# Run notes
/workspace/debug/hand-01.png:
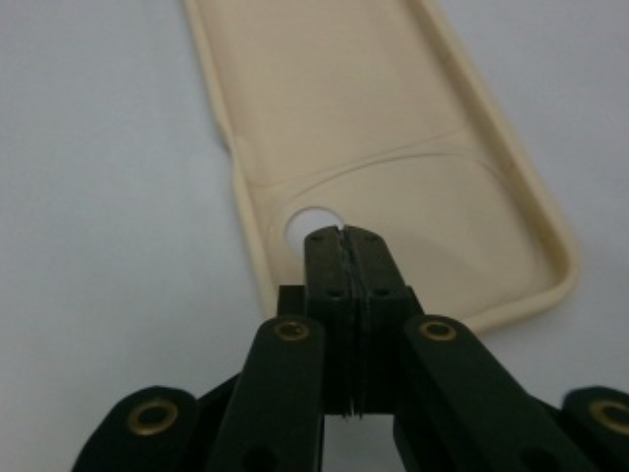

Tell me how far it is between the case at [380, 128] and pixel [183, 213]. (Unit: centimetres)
6.8 cm
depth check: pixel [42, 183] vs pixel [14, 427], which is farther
Pixel [42, 183]
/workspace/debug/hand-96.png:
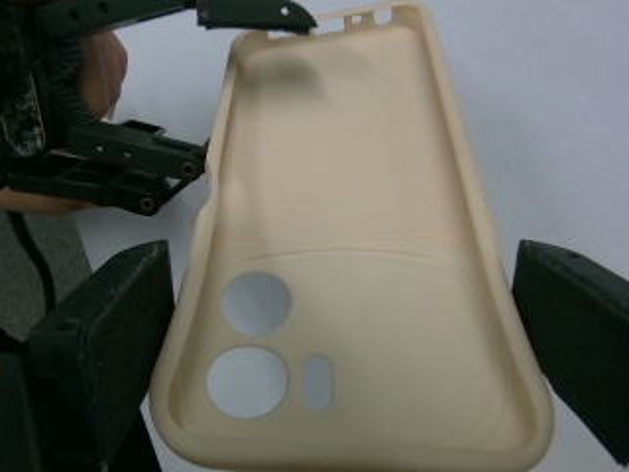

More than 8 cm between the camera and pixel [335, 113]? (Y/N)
Y
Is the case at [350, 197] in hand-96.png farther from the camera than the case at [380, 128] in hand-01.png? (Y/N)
N
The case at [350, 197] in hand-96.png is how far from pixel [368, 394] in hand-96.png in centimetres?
5.3 cm
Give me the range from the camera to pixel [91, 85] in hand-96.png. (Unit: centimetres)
16.8 cm
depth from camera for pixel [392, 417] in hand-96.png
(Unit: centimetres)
8.1 cm
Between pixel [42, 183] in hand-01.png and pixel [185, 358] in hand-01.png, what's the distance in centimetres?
7.7 cm
